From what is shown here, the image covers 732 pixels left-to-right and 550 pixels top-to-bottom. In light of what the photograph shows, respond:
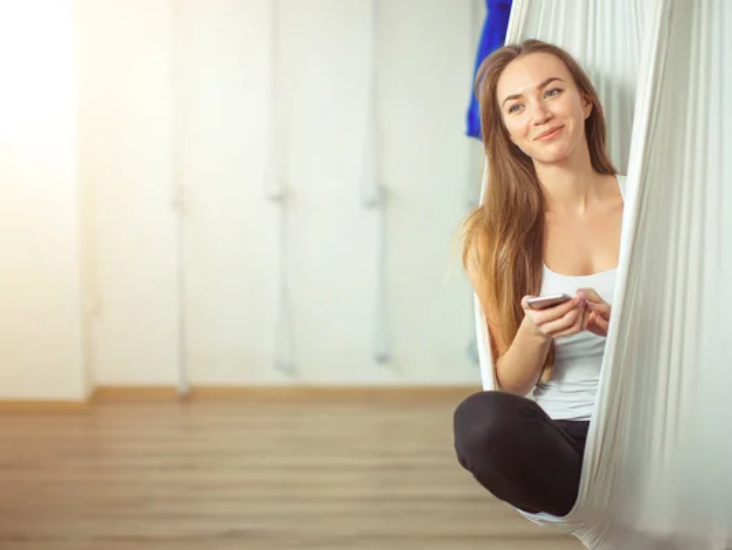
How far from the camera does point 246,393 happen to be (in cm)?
345

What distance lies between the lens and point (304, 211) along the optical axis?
133 inches

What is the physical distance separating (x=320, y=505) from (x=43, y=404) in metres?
1.28

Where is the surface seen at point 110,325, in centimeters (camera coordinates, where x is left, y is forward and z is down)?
(86, 343, 17)

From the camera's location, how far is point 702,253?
145 cm

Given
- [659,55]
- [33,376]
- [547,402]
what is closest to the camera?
[659,55]

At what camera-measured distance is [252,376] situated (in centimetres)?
346

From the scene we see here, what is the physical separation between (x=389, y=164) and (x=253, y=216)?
484mm

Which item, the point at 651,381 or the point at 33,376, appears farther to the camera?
the point at 33,376

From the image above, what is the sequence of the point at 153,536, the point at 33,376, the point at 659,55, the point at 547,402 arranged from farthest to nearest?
the point at 33,376 > the point at 153,536 > the point at 547,402 > the point at 659,55

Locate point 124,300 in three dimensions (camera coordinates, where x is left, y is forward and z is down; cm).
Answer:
(81, 341, 9)

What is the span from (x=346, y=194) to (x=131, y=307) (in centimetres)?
82

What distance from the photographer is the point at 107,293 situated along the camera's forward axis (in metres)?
3.42

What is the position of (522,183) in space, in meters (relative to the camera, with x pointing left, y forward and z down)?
(-0.27, 1.75, -0.16)

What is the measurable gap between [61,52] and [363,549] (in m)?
1.87

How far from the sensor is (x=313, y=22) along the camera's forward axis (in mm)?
3313

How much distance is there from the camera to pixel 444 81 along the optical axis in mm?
3339

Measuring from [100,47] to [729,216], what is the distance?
2.42 metres

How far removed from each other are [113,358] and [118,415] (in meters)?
0.27

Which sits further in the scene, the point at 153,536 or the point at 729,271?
the point at 153,536

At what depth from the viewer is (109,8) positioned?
3.31 metres

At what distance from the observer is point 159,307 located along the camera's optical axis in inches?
135
